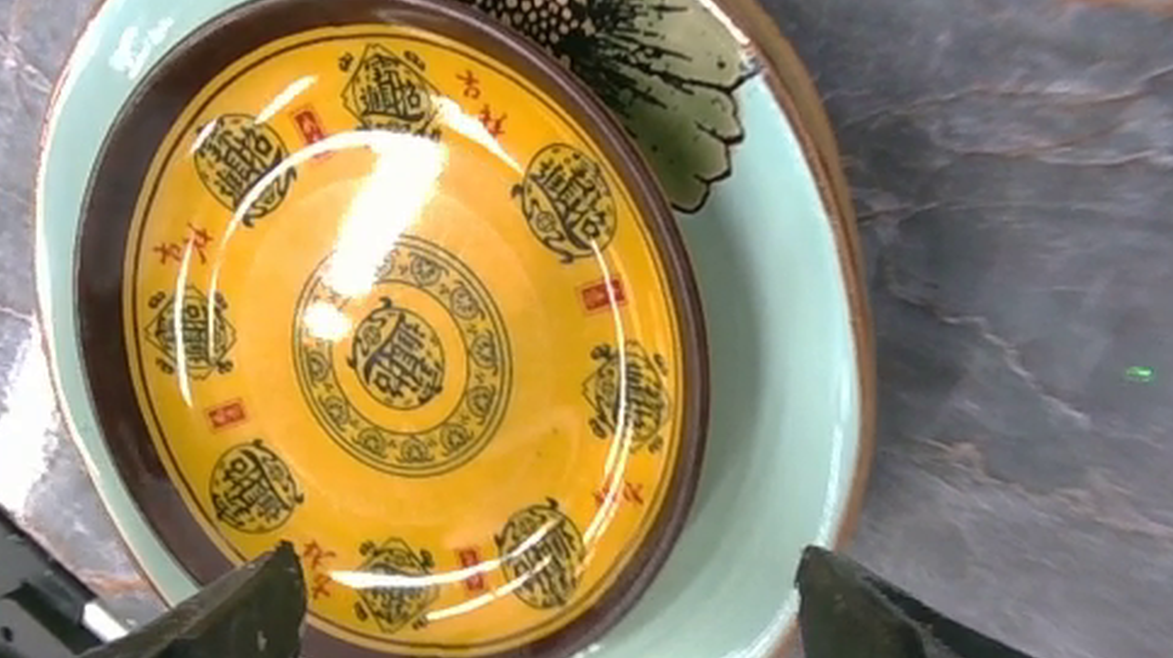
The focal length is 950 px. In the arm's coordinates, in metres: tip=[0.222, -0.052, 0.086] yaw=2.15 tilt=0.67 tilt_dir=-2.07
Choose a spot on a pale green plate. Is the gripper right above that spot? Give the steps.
Pale green plate: at (644, 32)
Where the gripper would land: (634, 484)
Offset right in the picture ~ 0.000 m
Offset up in the picture ~ 0.085 m
Picture right, in the arm's axes = (cos(yaw), sin(yaw)) = (cos(2.15), sin(2.15)) = (-0.547, 0.837)
Picture up, in the arm's axes = (-sin(yaw), cos(yaw)) = (-0.837, -0.547)
Move = offset right * picture right + offset up * picture up = 0.000 * (-0.547, 0.837) + 0.085 * (-0.837, -0.547) = (-0.071, -0.046) m
New position = tip + move = (0.222, -0.052) + (-0.071, -0.046) = (0.151, -0.098) m
Distance to move = sqrt((-0.071)**2 + (-0.046)**2) = 0.085 m
Lined up (within 0.02 m)? 0.085 >= 0.02, so no
